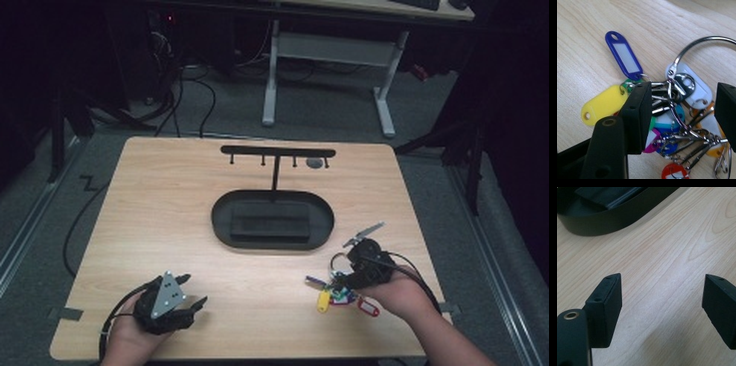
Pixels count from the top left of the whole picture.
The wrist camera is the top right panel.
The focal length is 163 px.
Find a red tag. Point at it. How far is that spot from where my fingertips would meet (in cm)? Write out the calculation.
Where the fingertips would meet: pixel (683, 98), depth ≈ 11.2 cm
Red tag: pixel (675, 171), depth ≈ 13.5 cm
Ahead = object depth - fingertip depth = 13.5 - 11.2 = 2.3 cm
Right of the fingertips ≈ -0.5 cm
Down from the fingertips ≈ 6.3 cm
Total distance = √(ahead² + right² + down²) = √(2.3² + (-0.5)² + 6.3²) = 6.7 cm
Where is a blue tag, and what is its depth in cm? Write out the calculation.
Pixel: (624, 54)
Edges: (610, 31), (637, 80)
Span in the image = √((637 - 610)² + (80 - 31)²) = 56 px
Physical span ≈ 4.7 cm
Depth = focal length · physical span / span in the image = 163 · 4.7 / 56 = 13.7 cm
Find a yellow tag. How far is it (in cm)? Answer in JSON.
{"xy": [602, 104], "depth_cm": 13.6}
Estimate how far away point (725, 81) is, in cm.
14.4
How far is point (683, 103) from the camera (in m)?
0.139
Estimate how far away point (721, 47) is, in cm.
14.6
